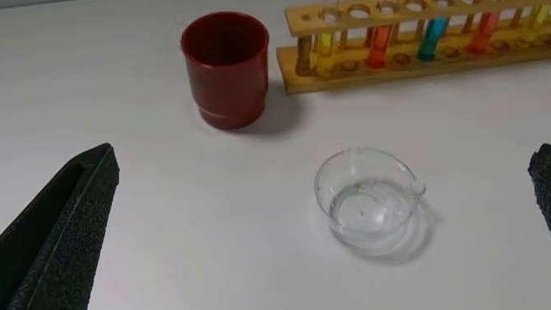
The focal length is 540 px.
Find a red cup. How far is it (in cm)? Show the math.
Location: (224, 37)
Edge pixels: (224, 12), (224, 128)
Apparent size = 128 − 12 = 116 px
Physical size ≈ 11.1 cm
Depth = focal length × physical size ÷ apparent size = 540 × 11.1 ÷ 116 = 51.7 cm
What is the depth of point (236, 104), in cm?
50.8
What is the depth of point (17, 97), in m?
0.55
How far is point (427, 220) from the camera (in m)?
0.46
